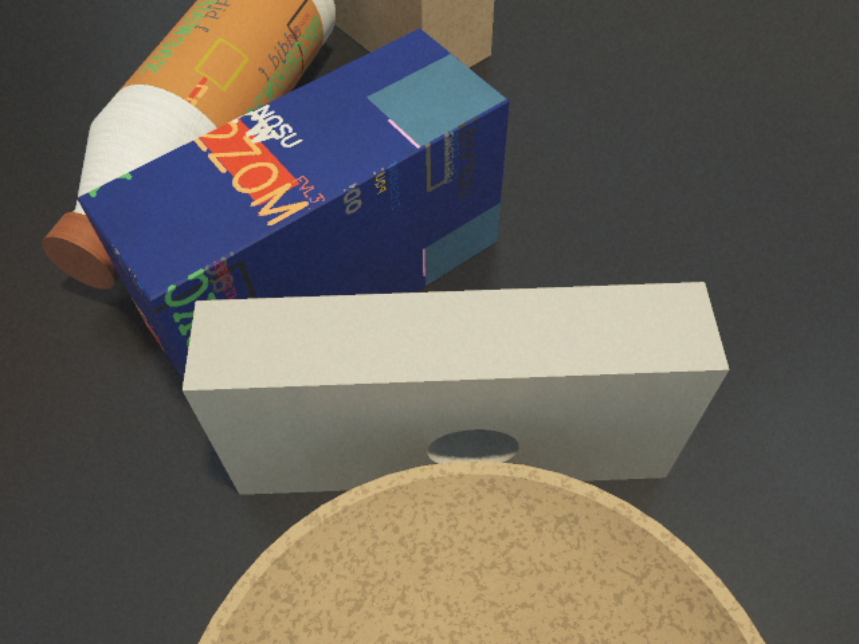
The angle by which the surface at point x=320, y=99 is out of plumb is 90 degrees.
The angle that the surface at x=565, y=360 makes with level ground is 0 degrees.
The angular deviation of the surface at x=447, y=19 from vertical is 0 degrees.
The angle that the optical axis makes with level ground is 56 degrees.
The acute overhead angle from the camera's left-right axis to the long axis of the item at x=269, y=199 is 38 degrees.
